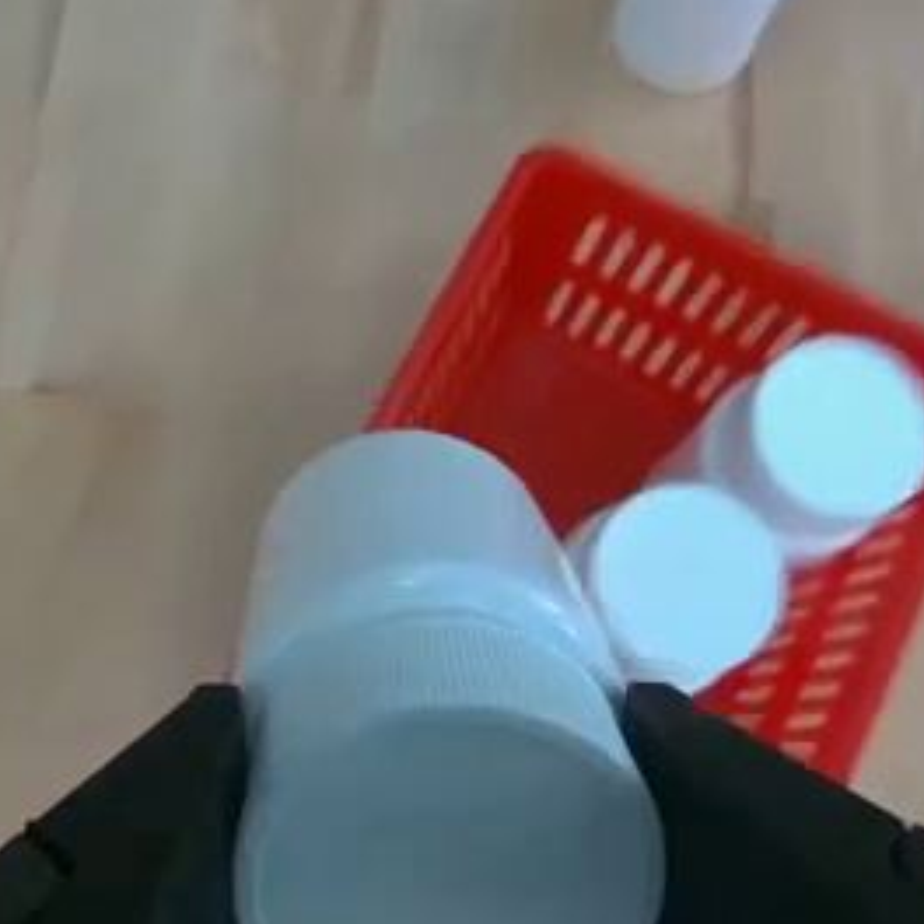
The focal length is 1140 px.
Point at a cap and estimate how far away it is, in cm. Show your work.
Position in the image: (446, 876)
Endpoints: (243, 838), (659, 838)
Apparent span = 659 − 243 = 416 px
Actual span ≈ 3.2 cm
Distance from the camera = focal length × actual span ÷ apparent span = 1140 × 3.2 ÷ 416 = 8.8 cm
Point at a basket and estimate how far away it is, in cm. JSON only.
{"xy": [617, 309], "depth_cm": 26.9}
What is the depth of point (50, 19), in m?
0.311
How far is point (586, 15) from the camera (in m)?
0.319
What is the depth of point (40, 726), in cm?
26.6
